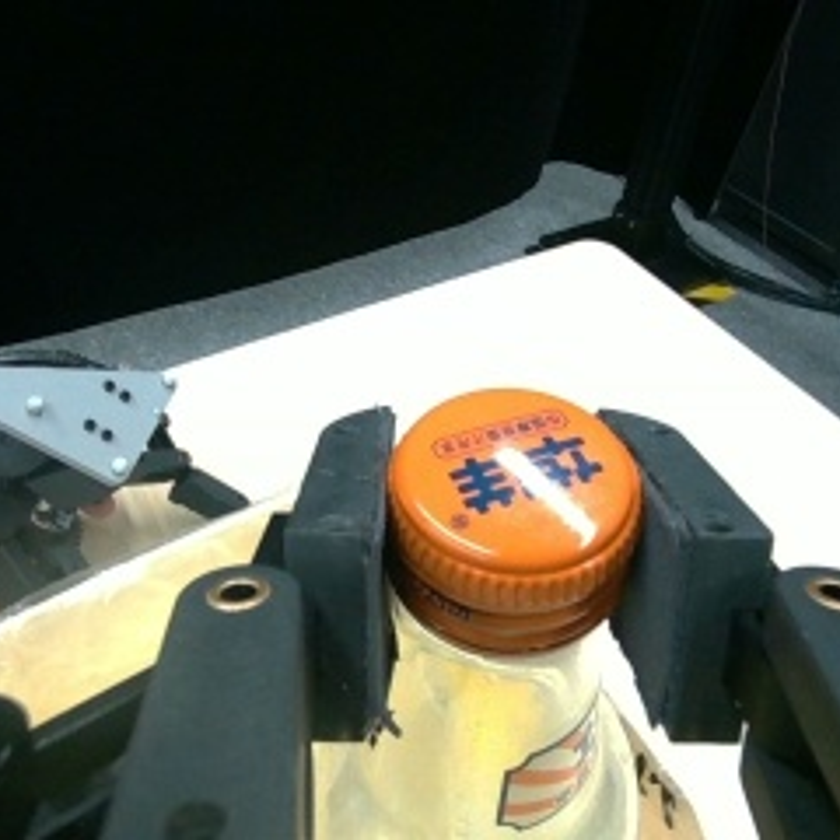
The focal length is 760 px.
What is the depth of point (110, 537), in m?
0.40
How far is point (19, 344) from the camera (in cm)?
127.5
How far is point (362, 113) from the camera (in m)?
1.29
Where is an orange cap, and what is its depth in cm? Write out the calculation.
Location: (516, 481)
Opposite edges: (514, 390), (514, 649)
Apparent span = 649 - 390 = 259 px
True span ≈ 3.1 cm
Depth = focal length * true span / apparent span = 760 * 3.1 / 259 = 9.1 cm
